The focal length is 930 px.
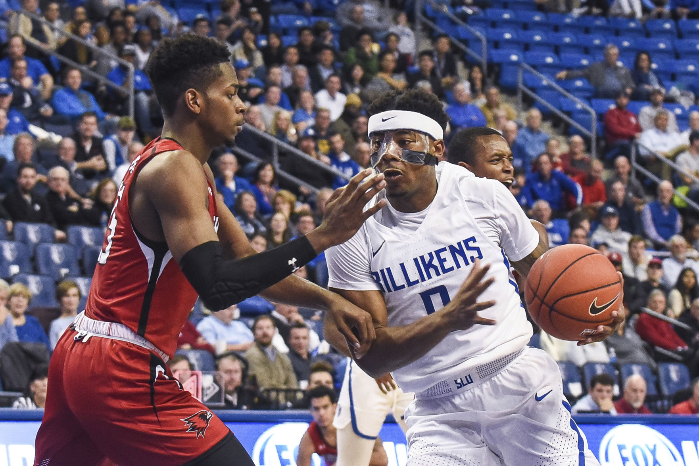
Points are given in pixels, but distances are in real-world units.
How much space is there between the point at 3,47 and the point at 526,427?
9199mm

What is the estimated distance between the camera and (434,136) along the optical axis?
408cm

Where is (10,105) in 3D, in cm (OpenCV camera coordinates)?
(-375, -140, 1026)

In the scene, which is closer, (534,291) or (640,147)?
(534,291)

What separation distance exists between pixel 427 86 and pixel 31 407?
788 cm

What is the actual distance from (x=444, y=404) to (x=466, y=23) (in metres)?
13.0

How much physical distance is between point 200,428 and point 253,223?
6.71 m

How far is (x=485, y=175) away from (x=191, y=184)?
2.14 meters

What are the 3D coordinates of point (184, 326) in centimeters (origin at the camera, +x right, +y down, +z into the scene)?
(-151, 86, 849)

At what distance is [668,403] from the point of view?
8.77m

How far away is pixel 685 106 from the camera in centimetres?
1530

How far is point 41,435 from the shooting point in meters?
3.37

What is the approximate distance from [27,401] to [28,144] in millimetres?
3451

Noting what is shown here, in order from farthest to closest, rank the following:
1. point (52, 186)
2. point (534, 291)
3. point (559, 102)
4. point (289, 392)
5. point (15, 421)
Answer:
point (559, 102), point (52, 186), point (289, 392), point (15, 421), point (534, 291)

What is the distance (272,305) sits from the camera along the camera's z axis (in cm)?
956

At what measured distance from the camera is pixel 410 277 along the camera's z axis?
3861 mm

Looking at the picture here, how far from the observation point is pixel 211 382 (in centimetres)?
706

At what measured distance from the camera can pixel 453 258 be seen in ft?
12.6

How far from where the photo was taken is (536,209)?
1136 cm

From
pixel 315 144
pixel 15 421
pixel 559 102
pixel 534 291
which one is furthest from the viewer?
pixel 559 102

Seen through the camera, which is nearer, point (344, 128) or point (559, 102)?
point (344, 128)

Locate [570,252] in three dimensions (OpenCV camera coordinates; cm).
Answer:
(93, 8, 393)

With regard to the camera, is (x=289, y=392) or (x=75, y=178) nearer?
(x=289, y=392)
